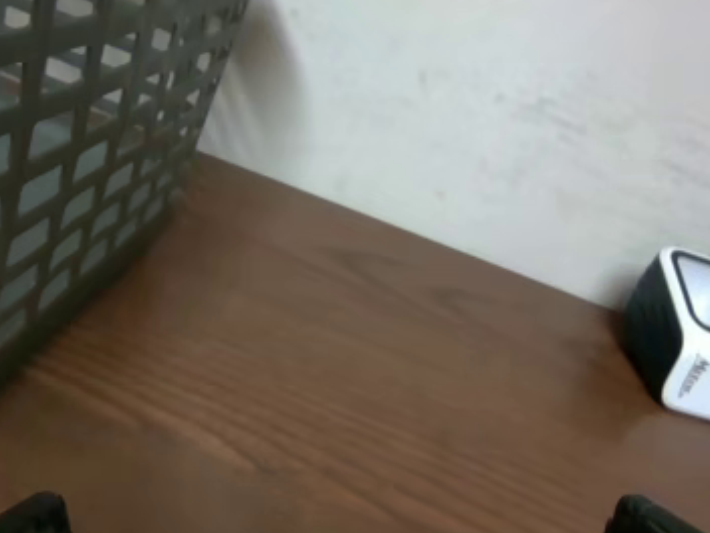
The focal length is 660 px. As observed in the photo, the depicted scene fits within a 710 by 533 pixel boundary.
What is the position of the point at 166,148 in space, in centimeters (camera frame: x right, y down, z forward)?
(-10.8, -6.7, 37.4)

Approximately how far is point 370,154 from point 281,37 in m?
0.128

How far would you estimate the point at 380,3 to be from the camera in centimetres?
55.2

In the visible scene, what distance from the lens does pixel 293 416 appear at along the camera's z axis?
357 millimetres

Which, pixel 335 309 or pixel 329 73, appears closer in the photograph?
pixel 335 309

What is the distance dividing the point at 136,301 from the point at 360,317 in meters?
0.156

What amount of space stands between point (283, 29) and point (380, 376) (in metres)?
0.323

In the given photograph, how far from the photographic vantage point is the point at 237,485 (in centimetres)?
30.4

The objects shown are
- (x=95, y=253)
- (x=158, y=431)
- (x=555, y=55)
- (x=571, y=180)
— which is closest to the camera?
(x=158, y=431)

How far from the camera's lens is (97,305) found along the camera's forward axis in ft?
1.250

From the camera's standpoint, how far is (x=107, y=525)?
263 mm

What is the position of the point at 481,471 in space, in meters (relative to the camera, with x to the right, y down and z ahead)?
(0.072, 0.117, 0.372)

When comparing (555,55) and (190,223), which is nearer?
(190,223)

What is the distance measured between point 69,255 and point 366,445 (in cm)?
18.3

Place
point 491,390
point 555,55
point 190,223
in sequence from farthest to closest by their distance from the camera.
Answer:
point 555,55, point 190,223, point 491,390

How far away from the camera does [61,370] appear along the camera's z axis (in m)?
0.327

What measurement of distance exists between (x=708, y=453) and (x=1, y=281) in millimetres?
471

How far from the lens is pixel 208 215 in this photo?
0.521 m

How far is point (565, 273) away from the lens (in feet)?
2.084

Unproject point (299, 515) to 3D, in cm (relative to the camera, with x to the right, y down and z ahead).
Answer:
(-2.6, 11.7, 30.2)

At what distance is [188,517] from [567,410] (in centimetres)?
28.5

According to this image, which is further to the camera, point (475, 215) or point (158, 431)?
point (475, 215)

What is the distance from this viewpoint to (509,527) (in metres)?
0.341
